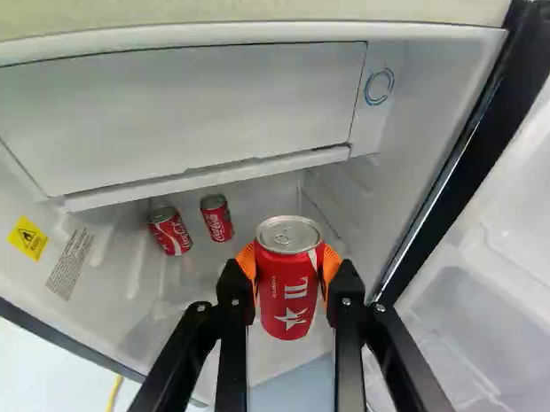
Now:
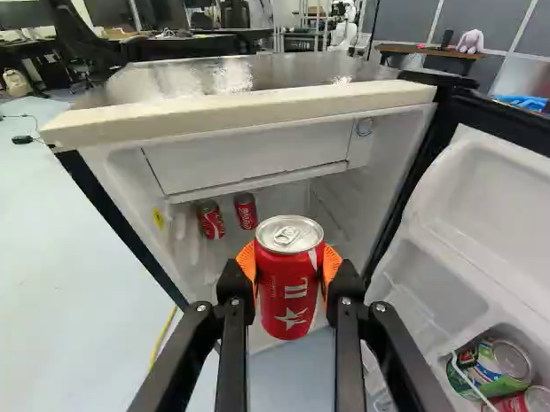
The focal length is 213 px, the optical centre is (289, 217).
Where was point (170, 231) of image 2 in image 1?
[67, 256]
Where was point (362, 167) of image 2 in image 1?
[370, 155]
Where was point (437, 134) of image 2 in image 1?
[510, 85]
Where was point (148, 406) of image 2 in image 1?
on the gripper
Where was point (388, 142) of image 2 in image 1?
[415, 111]
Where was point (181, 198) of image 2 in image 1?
[80, 202]
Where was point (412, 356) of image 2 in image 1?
on the gripper
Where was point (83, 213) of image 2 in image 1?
hidden
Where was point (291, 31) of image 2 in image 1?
hidden
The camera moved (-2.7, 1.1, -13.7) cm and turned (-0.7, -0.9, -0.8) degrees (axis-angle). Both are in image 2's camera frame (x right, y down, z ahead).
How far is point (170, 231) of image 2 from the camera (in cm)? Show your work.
In image 1: (67, 256)
Lens distortion: too large to triangulate
Depth by eye: about 35.1 cm
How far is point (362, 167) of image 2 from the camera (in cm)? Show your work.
In image 1: (370, 155)
Lens distortion: small
Without the rotation = (370, 155) rotated by (0.7, 0.9, 0.8) degrees = (375, 153)
Shift in y = 153 - 167 = -14 px
Pixels from centre = 153 - 217 = -64 px
Depth = (focal length * move down - pixels from centre * move ahead) / shift = (213 * 1.1 - (-64) * (-13.7)) / (-14) = (234.3 - 876.8) / (-14) = -642.5 / (-14) = 45.9 cm
